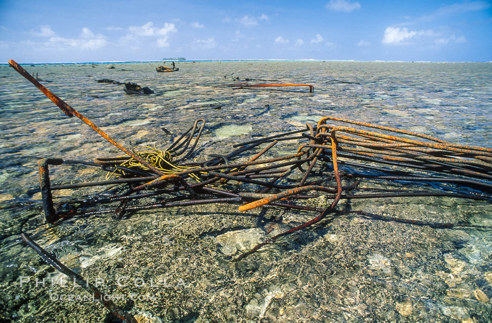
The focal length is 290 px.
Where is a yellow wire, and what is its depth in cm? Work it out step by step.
Position in the image: (154, 160)
Endpoints: (108, 172), (205, 172)
Size in pixels = 205 - 108 = 97 px
True size ≈ 64.4 cm
Distance from the camera = focal length * true size / size in pixels = 290 * 64.4 / 97 = 192.5 cm
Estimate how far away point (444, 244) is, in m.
1.375
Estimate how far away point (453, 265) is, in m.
1.299
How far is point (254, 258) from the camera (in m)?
1.342
